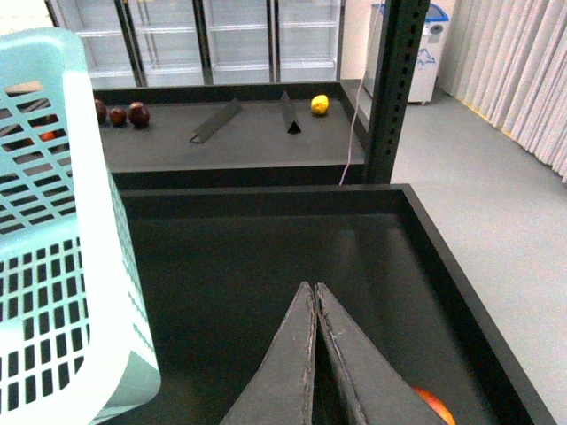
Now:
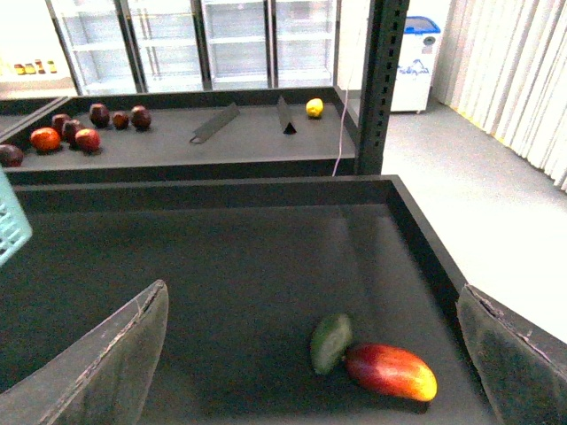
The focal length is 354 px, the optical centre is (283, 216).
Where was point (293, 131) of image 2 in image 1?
[298, 130]
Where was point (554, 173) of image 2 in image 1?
[562, 169]
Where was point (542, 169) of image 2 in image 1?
[550, 165]
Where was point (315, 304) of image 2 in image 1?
hidden
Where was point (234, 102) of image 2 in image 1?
[236, 97]
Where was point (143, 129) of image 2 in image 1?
[142, 127]
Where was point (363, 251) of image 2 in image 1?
[374, 269]
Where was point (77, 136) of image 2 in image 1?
hidden
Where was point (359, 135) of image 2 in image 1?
[369, 141]
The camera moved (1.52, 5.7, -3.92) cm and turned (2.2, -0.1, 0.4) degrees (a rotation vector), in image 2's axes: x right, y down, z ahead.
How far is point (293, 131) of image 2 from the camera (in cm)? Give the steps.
Match in image 1: (298, 130)
Lens distortion: small
Corrected for the turn = (298, 130) rotated by (-2.2, 0.1, -0.4) degrees = (298, 144)
Disparity in y = 144 - 131 = 13 px
Pixels from centre = 144 - 216 = -72 px
Depth = (focal length * move down - pixels from centre * move ahead) / disparity = (354 * 5.7 - (-72) * (-3.92)) / 13 = (2017.8 - 282.24) / 13 = 1735.56 / 13 = 133.5 cm
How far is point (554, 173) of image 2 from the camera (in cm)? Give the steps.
Match in image 1: (562, 169)
Lens distortion: small
Corrected for the turn = (562, 169) rotated by (-2.2, 0.1, -0.4) degrees = (561, 181)
Disparity in y = 181 - 173 = 8 px, too small to triangulate
Estimated depth ~ 231.7 cm
